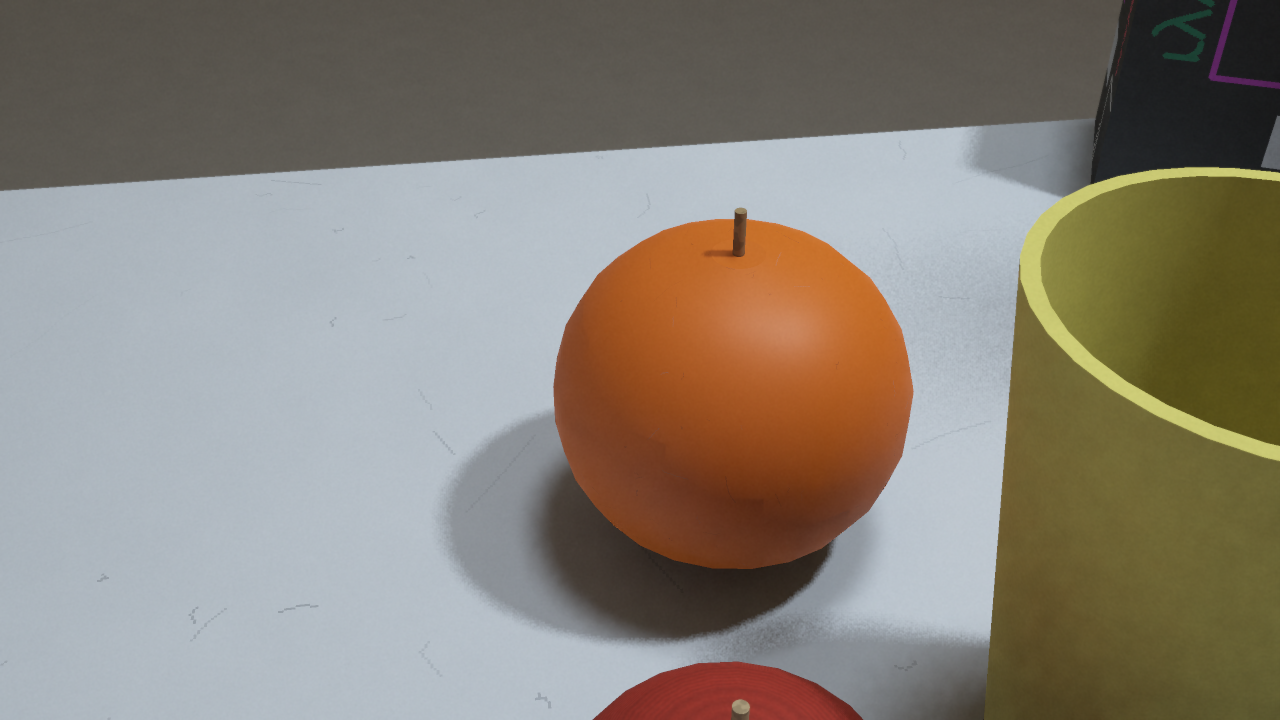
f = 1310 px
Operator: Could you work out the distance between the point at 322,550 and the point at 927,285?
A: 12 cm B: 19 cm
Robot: B: 19 cm
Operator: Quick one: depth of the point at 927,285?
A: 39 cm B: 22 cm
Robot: A: 39 cm
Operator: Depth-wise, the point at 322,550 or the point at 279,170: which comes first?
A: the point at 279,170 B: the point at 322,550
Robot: B: the point at 322,550
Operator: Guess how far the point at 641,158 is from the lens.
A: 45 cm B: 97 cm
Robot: A: 45 cm
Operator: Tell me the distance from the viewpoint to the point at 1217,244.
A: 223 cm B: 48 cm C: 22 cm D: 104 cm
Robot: C: 22 cm
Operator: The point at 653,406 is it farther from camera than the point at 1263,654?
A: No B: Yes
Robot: B: Yes
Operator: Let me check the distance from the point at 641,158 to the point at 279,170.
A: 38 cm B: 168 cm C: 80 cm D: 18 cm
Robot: B: 168 cm
